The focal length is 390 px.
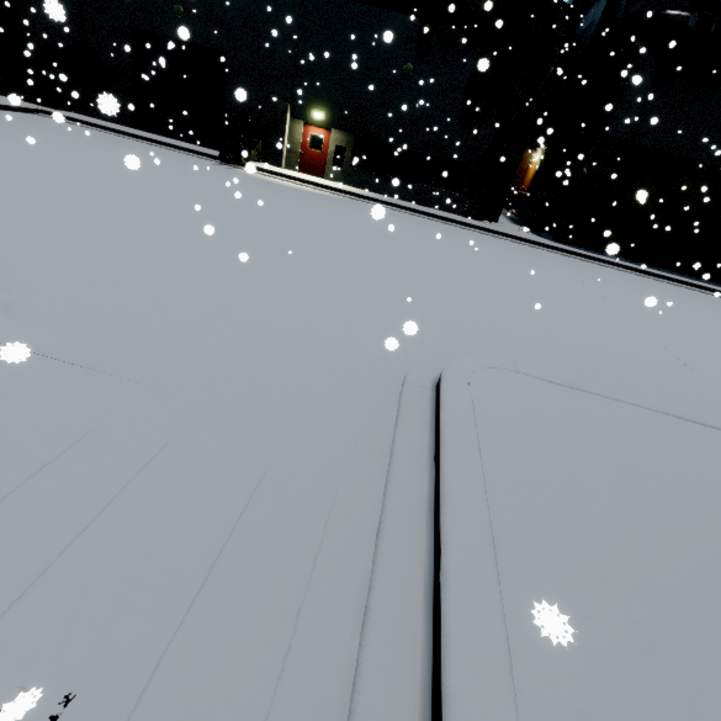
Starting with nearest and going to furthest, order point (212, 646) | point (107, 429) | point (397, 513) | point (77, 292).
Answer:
point (212, 646)
point (397, 513)
point (107, 429)
point (77, 292)

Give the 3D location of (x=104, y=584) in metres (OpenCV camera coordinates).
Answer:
(-1.43, 1.25, 2.21)

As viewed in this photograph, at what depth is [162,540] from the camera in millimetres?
2488

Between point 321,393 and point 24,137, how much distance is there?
1658cm

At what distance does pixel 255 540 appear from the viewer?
8.62ft

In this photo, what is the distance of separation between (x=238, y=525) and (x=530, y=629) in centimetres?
191

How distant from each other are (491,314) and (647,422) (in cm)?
380

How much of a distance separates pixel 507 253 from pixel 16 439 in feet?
51.5

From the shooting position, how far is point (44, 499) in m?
2.56

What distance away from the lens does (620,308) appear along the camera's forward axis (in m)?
11.3

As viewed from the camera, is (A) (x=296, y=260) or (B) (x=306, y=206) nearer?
(A) (x=296, y=260)

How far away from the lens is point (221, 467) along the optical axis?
3100 millimetres

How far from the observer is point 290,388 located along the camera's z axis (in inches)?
166

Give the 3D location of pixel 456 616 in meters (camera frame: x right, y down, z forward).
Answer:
(0.53, 1.41, 2.14)

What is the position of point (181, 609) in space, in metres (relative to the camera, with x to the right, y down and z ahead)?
(-0.98, 1.38, 2.18)

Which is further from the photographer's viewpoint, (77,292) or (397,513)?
(77,292)

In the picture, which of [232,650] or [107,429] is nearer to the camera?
[232,650]

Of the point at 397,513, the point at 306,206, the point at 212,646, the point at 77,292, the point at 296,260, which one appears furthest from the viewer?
the point at 306,206

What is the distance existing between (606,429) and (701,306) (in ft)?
49.0

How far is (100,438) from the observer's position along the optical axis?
309 centimetres

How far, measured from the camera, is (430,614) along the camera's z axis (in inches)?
92.8

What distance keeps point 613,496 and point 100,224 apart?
9034mm

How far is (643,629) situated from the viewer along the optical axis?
2358 millimetres
